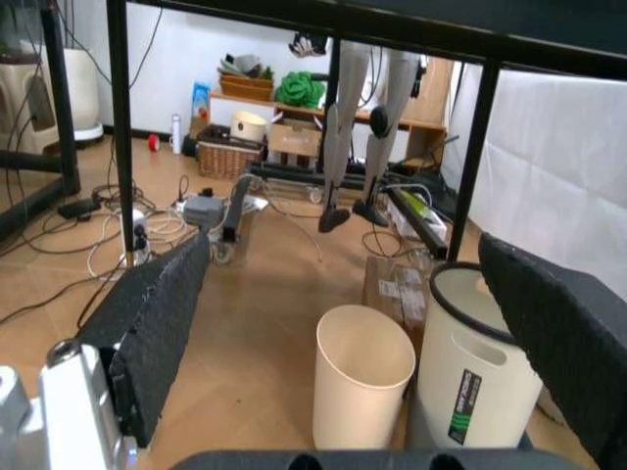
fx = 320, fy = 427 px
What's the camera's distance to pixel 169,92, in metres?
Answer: Depth: 2.529 m.
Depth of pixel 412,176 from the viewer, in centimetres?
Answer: Around 227.9 cm.
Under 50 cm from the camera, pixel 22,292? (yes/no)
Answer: No.
